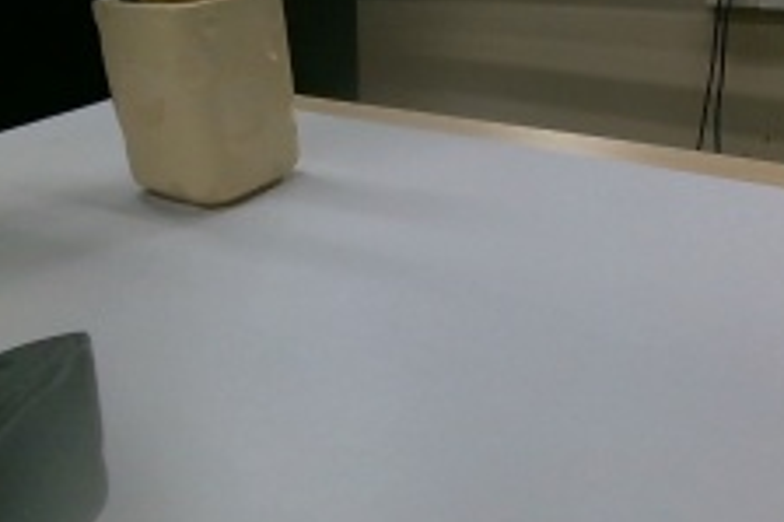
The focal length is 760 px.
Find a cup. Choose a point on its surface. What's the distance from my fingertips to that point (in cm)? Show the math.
Where the fingertips would meet: pixel (460, 365), depth ≈ 11.2 cm
Cup: pixel (197, 89), depth ≈ 38.5 cm
Ahead = object depth − fingertip depth = 38.5 − 11.2 = 27.3 cm
Right of the fingertips ≈ -11.1 cm
Down from the fingertips ≈ -12.0 cm
Distance = √(ahead² + right² + down²) = √(27.3² + (-11.1)² + (-12.0)²) = 31.8 cm
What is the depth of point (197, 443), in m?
0.247
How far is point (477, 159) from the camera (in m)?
0.466
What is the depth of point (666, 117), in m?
1.462
